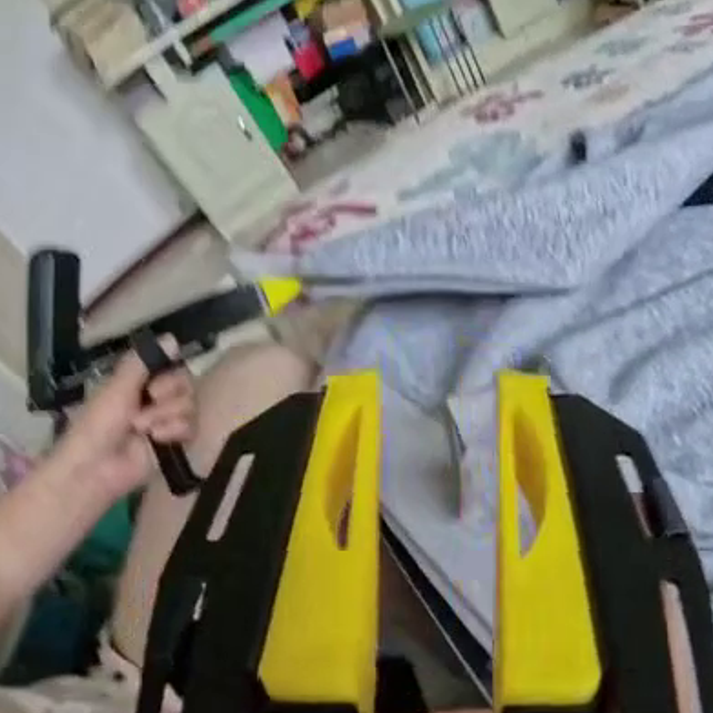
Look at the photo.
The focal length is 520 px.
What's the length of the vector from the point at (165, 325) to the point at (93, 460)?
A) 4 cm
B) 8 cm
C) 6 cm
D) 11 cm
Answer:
D
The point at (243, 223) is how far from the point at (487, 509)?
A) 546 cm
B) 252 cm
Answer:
B
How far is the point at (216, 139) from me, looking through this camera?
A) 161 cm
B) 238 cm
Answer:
B
